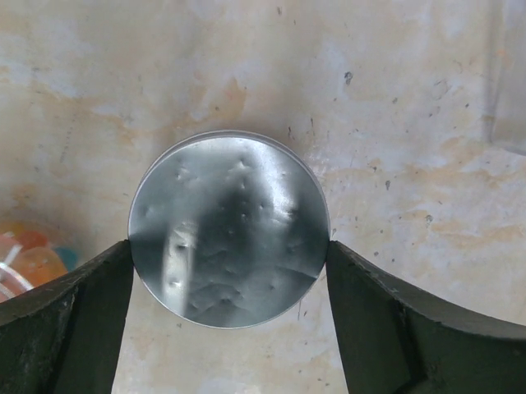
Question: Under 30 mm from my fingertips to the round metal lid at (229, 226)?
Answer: Yes

